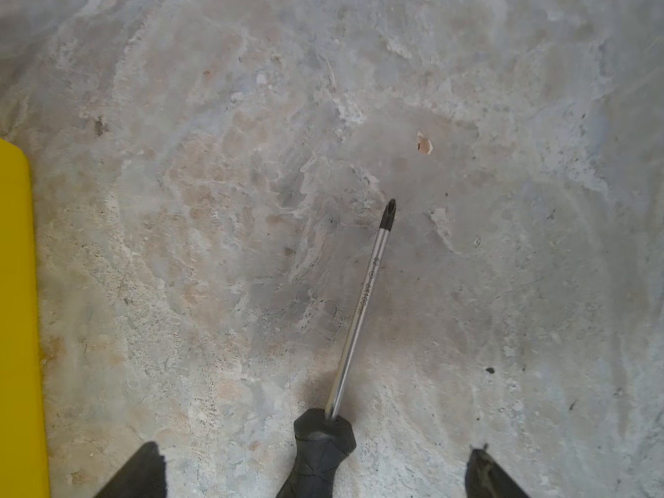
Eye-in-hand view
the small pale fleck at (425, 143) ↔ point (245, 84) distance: 10.1 centimetres
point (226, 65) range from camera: 18.9 centimetres
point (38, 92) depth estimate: 19.4 centimetres
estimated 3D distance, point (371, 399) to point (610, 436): 11.4 centimetres
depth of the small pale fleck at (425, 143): 17.6 centimetres
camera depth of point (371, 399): 16.2 centimetres
